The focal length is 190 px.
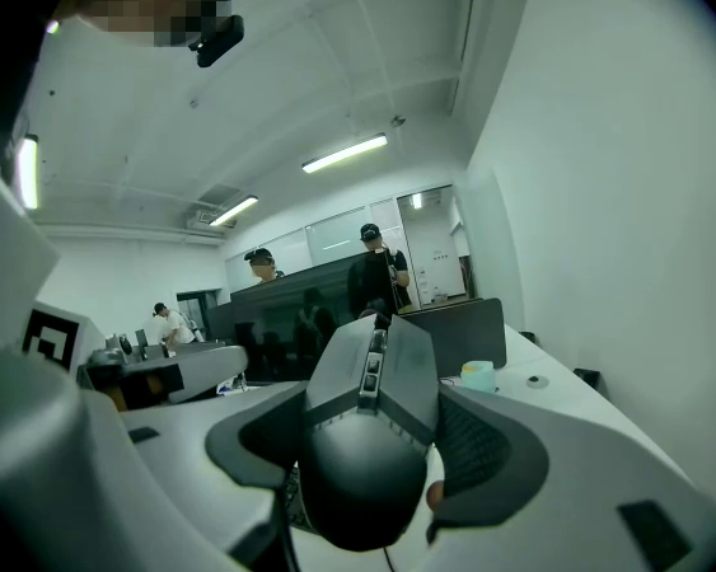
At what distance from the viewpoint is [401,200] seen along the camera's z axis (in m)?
2.795

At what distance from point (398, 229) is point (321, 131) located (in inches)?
77.16

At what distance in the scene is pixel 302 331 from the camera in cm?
57.0

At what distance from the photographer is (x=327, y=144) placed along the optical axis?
2.836 meters

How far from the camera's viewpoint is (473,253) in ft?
8.268

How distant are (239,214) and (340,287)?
170.70 inches

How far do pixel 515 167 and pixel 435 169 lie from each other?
1506mm

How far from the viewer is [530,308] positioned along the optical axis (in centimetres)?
146.8

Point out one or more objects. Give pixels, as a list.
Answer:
- black wired mouse [366,440]

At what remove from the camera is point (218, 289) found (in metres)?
4.133

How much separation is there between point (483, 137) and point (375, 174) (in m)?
1.676

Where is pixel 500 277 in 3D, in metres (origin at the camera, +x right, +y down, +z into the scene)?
(1.776, -0.117, 2.031)

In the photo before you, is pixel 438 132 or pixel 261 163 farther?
pixel 261 163

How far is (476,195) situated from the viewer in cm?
216.3

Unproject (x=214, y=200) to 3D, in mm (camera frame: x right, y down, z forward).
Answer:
(-2984, -1766, 3349)

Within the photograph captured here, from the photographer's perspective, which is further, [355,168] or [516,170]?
[355,168]

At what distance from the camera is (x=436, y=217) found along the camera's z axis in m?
2.791

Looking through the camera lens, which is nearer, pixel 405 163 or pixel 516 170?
pixel 516 170
